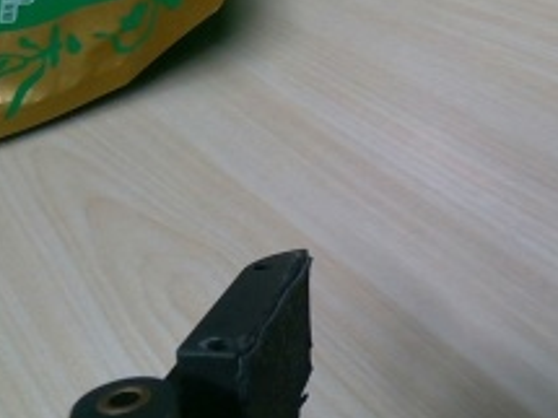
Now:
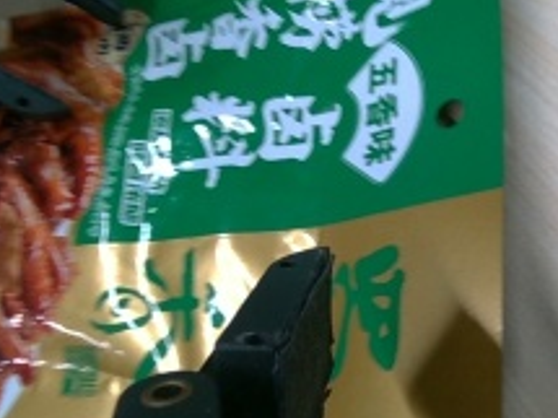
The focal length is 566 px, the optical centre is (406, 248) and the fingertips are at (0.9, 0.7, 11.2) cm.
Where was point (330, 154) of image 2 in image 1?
out of view
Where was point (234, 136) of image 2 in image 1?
out of view
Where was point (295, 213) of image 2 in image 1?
out of view
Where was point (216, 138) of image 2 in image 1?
out of view
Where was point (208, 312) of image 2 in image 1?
[70, 48]
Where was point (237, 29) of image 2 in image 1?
out of view
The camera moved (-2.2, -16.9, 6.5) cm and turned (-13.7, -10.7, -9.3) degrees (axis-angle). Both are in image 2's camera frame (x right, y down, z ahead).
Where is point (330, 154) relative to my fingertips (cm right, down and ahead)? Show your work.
In image 1: out of view, so can't triangulate
Depth by eye ≈ 15.2 cm
Right of the camera = (x - centre x) * depth / focal length = (330 - 406) * 15.2 / 566 = -2.0 cm
Down from the camera = (y - centre y) * depth / focal length = (154 - 248) * 15.2 / 566 = -2.5 cm
From the fingertips = (right, down, depth) - fingertips = (-2.0, -2.5, 15.2) - (0.9, 0.7, 11.2) = (-2.9, -3.2, 4.0) cm
If I closed now, would that point be between the fingertips? no
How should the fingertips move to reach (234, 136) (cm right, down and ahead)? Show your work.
In image 1: out of view, so can't triangulate
Depth by eye ≈ 16.4 cm
Right of the camera = (x - centre x) * depth / focal length = (234 - 406) * 16.4 / 566 = -5.0 cm
Down from the camera = (y - centre y) * depth / focal length = (136 - 248) * 16.4 / 566 = -3.2 cm
From the fingertips = (right, down, depth) - fingertips = (-5.0, -3.2, 16.4) - (0.9, 0.7, 11.2) = (-5.9, -3.9, 5.2) cm
If I closed now, would that point be between the fingertips? no
